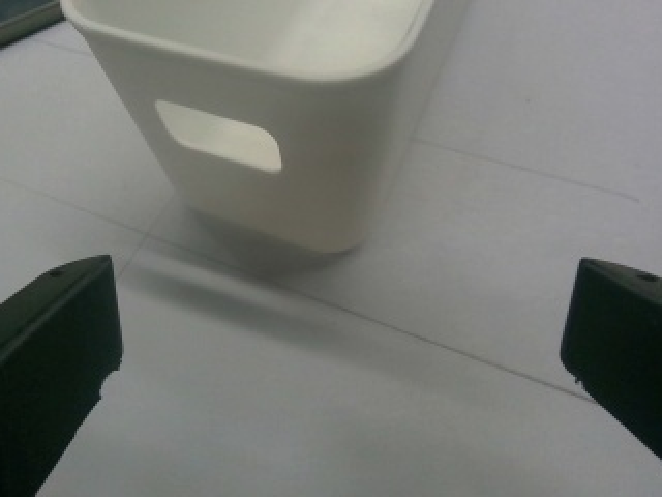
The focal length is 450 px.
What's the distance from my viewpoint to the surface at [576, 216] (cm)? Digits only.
19.7

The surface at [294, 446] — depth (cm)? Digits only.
15.1

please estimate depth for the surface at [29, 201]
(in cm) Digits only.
20.0

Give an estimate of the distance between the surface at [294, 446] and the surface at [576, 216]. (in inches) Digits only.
5.8

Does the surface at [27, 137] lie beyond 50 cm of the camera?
no

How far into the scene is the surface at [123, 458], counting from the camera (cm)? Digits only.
14.8

